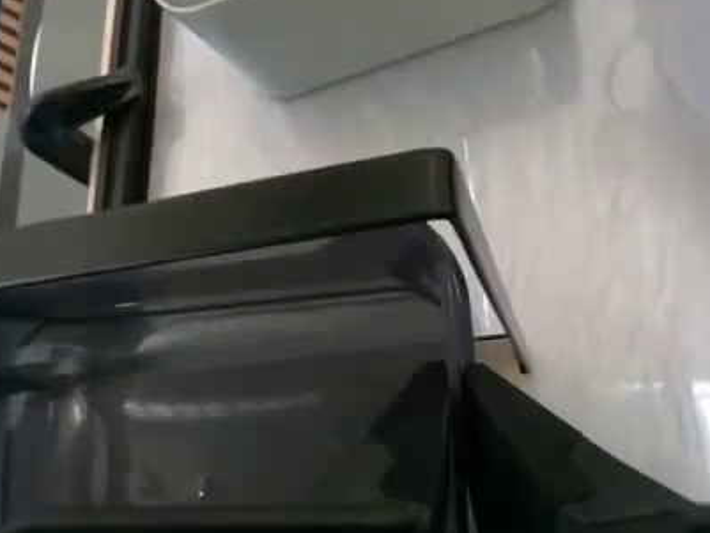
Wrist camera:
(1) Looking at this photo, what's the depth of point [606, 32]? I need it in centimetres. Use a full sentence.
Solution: The distance between the lens and point [606, 32] is 27.2 cm.
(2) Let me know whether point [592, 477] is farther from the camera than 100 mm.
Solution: No.
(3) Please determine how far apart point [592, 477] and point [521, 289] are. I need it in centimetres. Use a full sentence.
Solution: The estimated distance from point [521, 289] to point [592, 477] is 19.7 cm.
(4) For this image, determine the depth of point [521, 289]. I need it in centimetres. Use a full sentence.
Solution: The range from the camera to point [521, 289] is 25.2 cm.
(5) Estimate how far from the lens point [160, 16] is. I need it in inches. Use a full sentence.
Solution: Point [160, 16] sits 14.8 in from the camera.
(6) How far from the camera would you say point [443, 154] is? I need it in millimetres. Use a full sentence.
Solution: The camera sees point [443, 154] at a depth of 85 mm.
